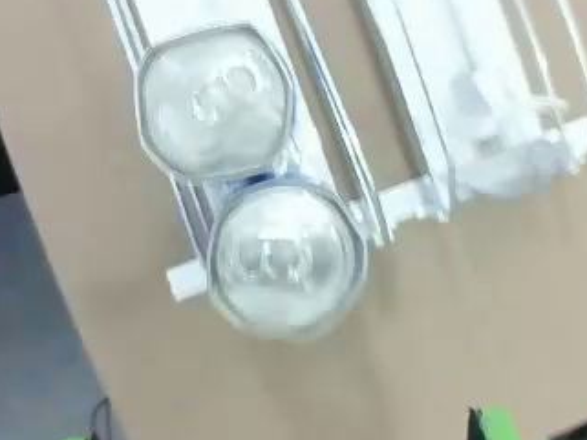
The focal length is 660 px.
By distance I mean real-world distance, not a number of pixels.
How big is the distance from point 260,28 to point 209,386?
0.198 meters

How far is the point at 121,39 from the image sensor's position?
0.335 m

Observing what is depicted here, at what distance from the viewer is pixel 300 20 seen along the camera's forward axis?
0.335 meters

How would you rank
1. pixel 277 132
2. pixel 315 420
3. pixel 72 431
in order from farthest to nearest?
1. pixel 72 431
2. pixel 315 420
3. pixel 277 132

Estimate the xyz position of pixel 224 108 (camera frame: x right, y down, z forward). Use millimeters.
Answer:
(-21, -35, 203)

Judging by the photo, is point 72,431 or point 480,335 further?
point 72,431

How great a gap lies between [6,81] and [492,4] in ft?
0.879

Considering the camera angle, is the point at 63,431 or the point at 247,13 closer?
the point at 247,13

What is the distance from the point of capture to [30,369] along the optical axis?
1298mm

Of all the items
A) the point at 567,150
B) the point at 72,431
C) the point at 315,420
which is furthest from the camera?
the point at 72,431

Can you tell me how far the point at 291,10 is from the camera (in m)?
0.335

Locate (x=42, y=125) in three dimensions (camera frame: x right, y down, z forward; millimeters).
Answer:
(-136, -53, 341)

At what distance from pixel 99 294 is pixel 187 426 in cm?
9.1

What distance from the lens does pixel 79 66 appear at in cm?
33.8

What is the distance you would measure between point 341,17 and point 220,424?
0.236 m

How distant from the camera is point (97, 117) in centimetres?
34.2

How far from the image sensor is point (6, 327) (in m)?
1.287

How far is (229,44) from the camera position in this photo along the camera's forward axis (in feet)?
0.665

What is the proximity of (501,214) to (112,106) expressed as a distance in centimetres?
21.9

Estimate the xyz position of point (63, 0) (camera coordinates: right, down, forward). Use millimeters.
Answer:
(-124, -121, 333)

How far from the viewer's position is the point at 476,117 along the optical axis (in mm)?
336

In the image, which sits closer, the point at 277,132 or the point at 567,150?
the point at 277,132

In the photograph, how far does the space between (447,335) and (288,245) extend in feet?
0.605
